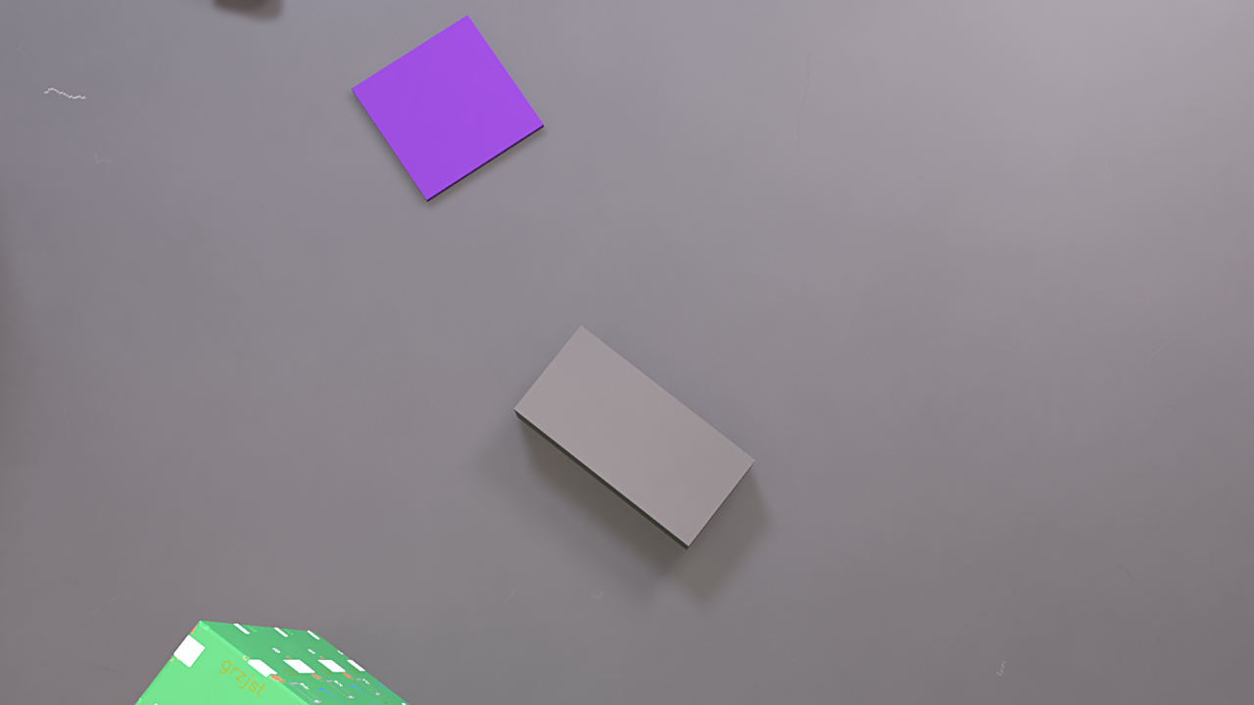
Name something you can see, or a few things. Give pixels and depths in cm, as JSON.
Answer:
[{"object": "block", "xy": [634, 437], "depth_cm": 56.5}]

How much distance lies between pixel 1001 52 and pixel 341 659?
1.003 feet

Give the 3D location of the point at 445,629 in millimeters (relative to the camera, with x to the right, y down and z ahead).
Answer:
(-60, 91, 575)

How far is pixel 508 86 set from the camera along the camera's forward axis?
23.79 inches

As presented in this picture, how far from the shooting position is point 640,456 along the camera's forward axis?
1.852ft

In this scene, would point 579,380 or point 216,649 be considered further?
point 579,380

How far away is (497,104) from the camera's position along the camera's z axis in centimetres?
60.3

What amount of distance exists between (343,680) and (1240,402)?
0.311 m

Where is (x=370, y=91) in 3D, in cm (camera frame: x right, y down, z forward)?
(-8.9, -9.1, 60.4)

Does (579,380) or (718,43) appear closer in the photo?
(579,380)

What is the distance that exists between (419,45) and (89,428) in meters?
0.173

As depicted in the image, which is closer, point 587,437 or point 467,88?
point 587,437

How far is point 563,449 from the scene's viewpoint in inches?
22.48

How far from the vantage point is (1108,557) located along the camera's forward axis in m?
0.579

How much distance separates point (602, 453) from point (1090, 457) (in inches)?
6.49

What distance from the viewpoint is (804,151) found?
60.3cm

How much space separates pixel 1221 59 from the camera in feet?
1.998

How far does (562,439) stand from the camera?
1.855ft
